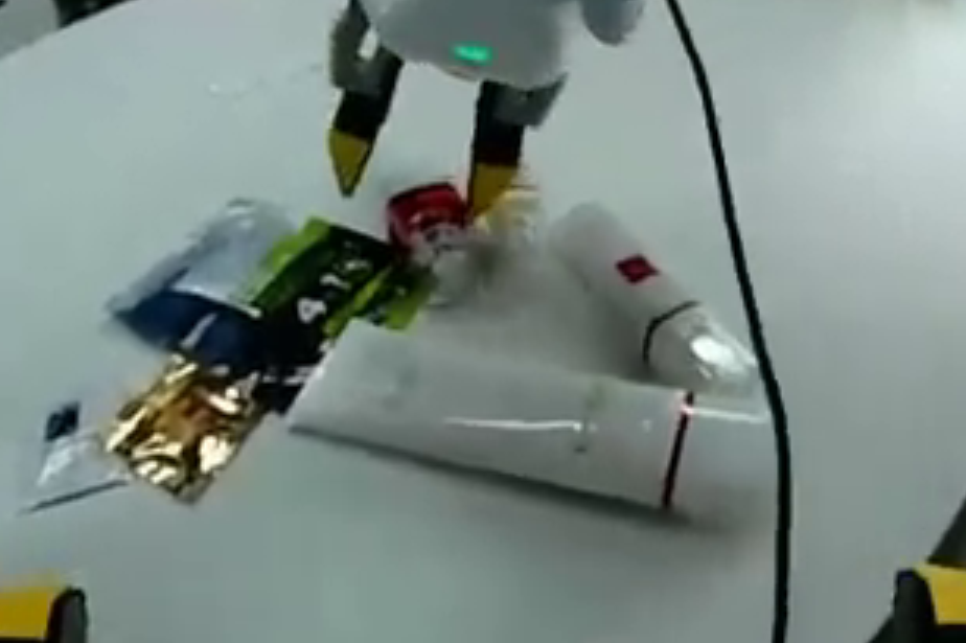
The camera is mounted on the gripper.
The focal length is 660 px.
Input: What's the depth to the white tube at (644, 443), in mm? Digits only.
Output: 217
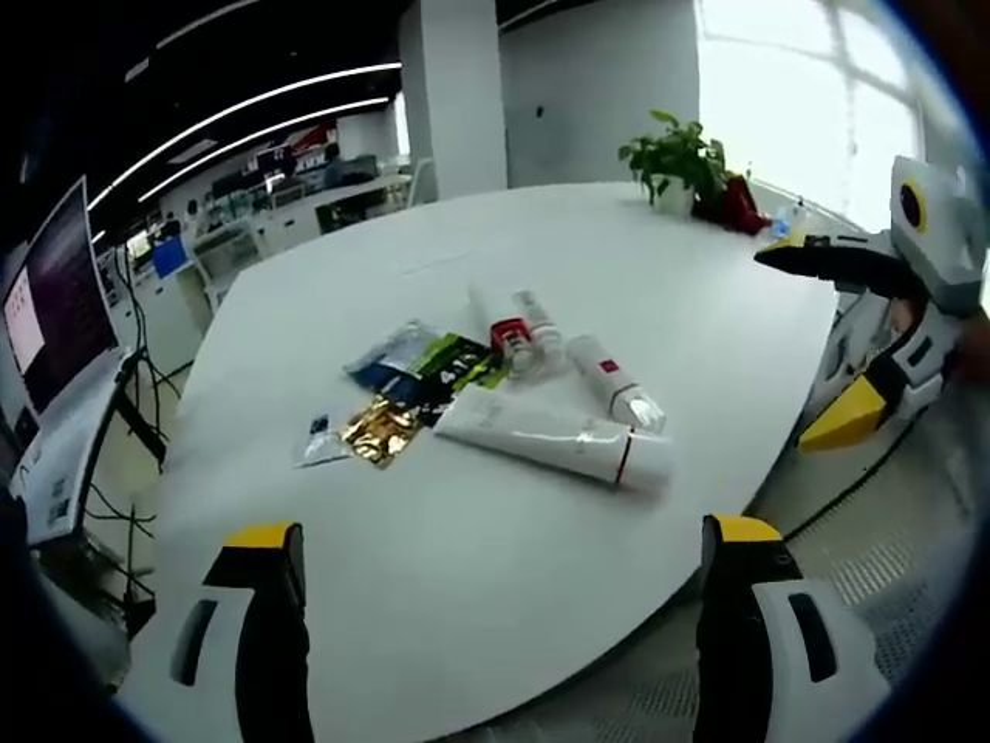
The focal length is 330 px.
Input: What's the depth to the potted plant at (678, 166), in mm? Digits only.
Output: 723
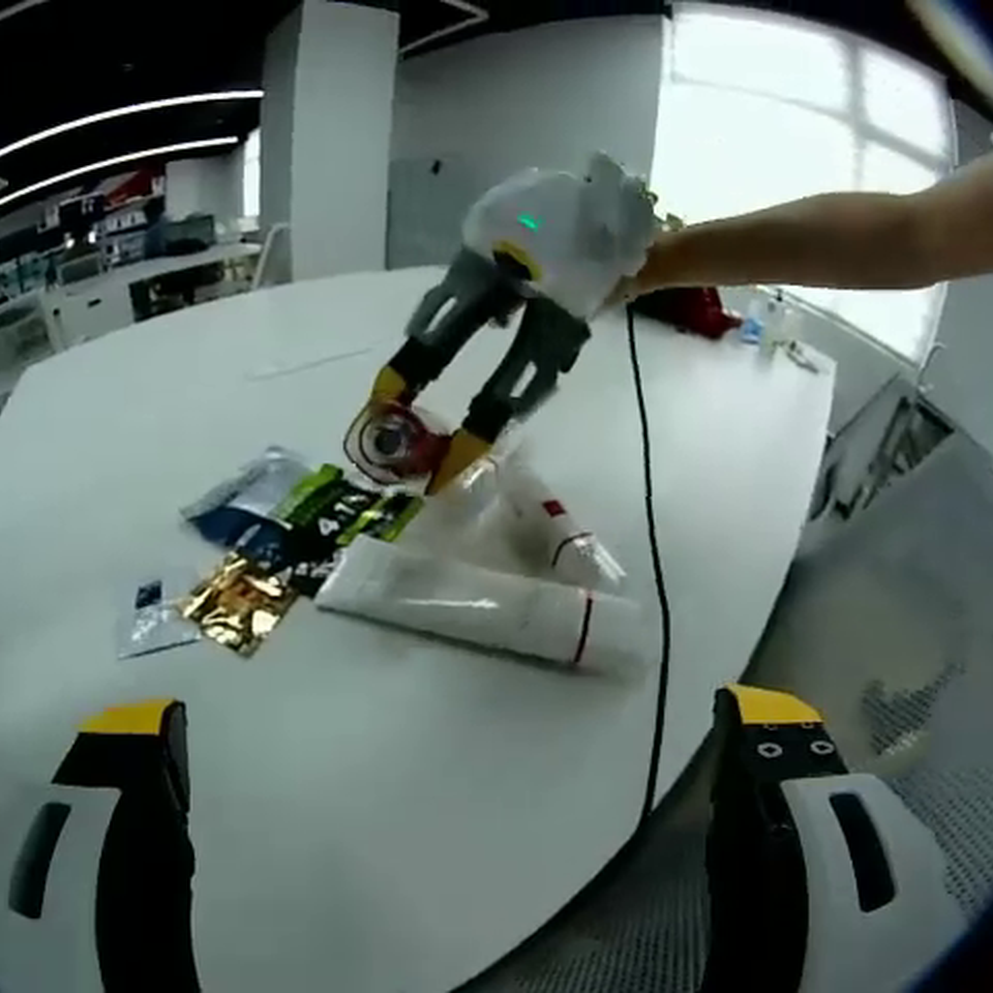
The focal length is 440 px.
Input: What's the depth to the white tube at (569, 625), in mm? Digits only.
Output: 219
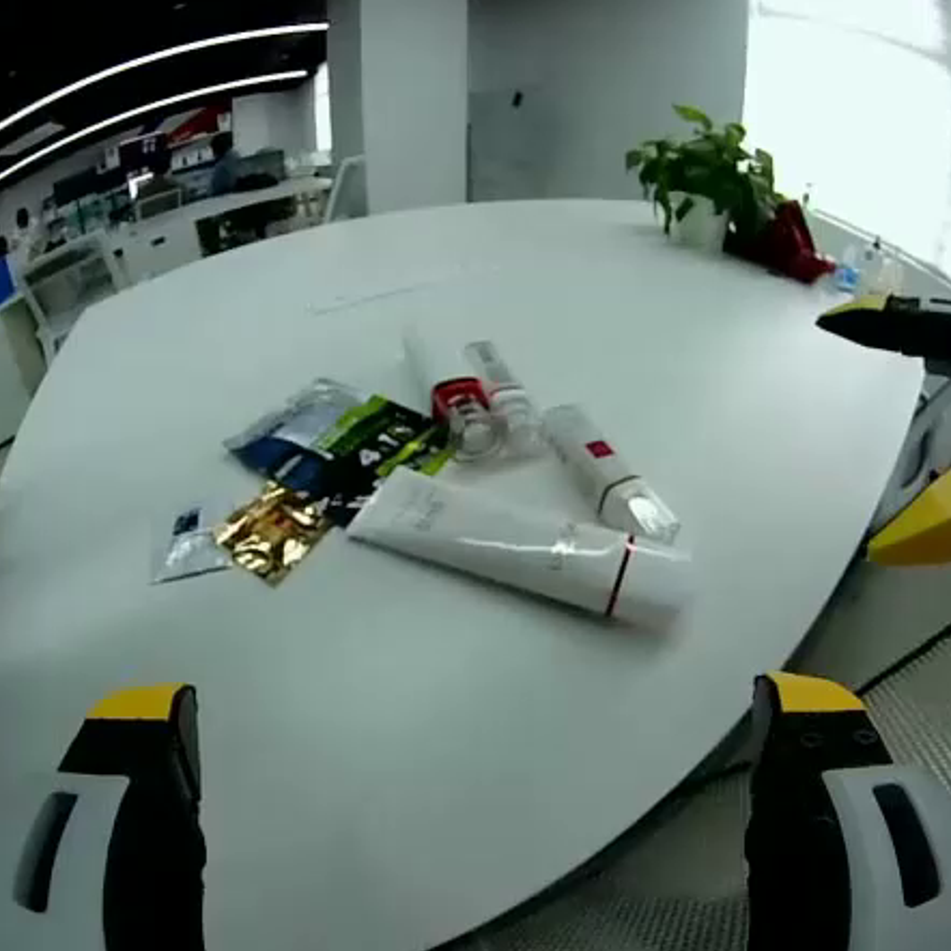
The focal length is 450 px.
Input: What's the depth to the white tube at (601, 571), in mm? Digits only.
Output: 212
